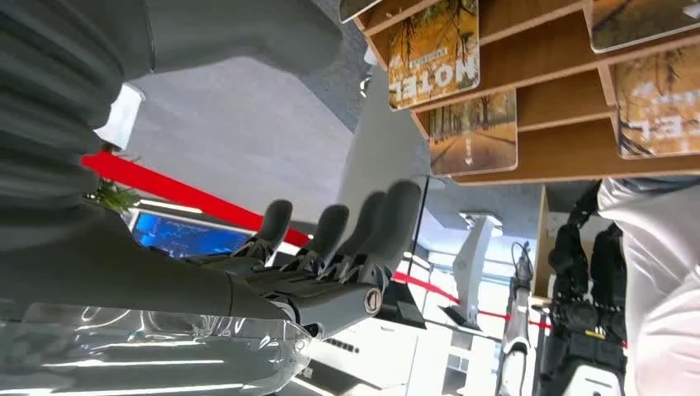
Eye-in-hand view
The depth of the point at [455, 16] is 16.8 cm.
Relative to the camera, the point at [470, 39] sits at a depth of 16.2 cm.
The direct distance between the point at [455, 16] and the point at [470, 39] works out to 1.5 cm.
